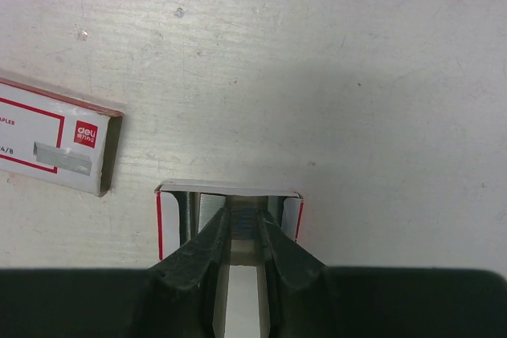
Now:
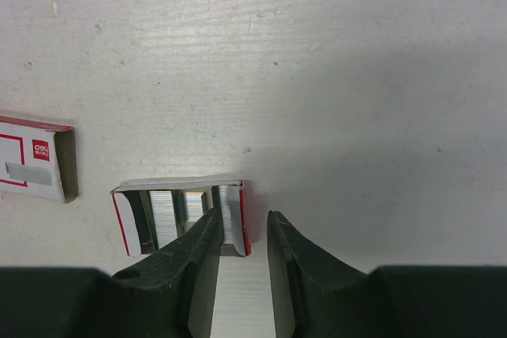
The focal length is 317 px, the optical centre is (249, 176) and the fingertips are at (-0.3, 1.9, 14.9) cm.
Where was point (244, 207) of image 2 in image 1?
[300, 219]
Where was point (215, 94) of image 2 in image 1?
[292, 103]
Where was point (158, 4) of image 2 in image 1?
[254, 1]
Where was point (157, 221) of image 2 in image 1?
[201, 226]
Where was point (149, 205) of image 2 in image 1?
[198, 209]
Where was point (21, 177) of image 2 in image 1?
[51, 161]
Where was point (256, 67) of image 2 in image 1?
[340, 84]
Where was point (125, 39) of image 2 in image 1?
[209, 30]
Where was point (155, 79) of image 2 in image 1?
[232, 78]
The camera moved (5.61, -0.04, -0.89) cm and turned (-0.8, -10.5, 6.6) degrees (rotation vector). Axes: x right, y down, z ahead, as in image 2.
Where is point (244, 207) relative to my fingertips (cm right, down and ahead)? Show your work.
Same point in image 1: (300, 219)
Lens distortion: small
Without the rotation = (300, 219) rotated by (0.8, 10.5, -6.6) degrees = (367, 207)
Disparity in x = 367 − 244 = 123 px
Pixels from centre = 367 − 249 = 118 px
Depth = (focal length × move right − pixels from centre × move ahead) ÷ disparity = (317 × 5.61 − 118 × (-0.89)) ÷ 123 = (1778.37 − (-105.02)) ÷ 123 = 1883.39 ÷ 123 = 15.3 cm
Right of the camera = (x − centre x) × depth ÷ focal length = (244 − 249) × 15.3 ÷ 317 = -0.2 cm
Down from the camera = (y − centre y) × depth ÷ focal length = (207 − 176) × 15.3 ÷ 317 = 1.5 cm
Offset = (right, down, depth) − fingertips = (-0.2, 1.5, 15.3) − (-0.3, 1.9, 14.9) = (0.1, -0.4, 0.4) cm
Between the fingers? maybe
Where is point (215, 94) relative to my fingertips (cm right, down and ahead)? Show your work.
Same point in image 1: (292, 103)
Lens distortion: small
Without the rotation = (292, 103) rotated by (0.8, 10.5, -6.6) degrees = (344, 87)
Disparity in x = 344 − 215 = 129 px
Pixels from centre = 344 − 249 = 95 px
Depth = (focal length × move right − pixels from centre × move ahead) ÷ disparity = (317 × 5.61 − 95 × (-0.89)) ÷ 129 = (1778.37 − (-84.55)) ÷ 129 = 1862.92 ÷ 129 = 14.4 cm
Right of the camera = (x − centre x) × depth ÷ focal length = (215 − 249) × 14.4 ÷ 317 = -1.5 cm
Down from the camera = (y − centre y) × depth ÷ focal length = (94 − 176) × 14.4 ÷ 317 = -3.7 cm
Offset = (right, down, depth) − fingertips = (-1.5, -3.7, 14.4) − (-0.3, 1.9, 14.9) = (-1.2, -5.6, -0.5) cm
Between the fingers? no
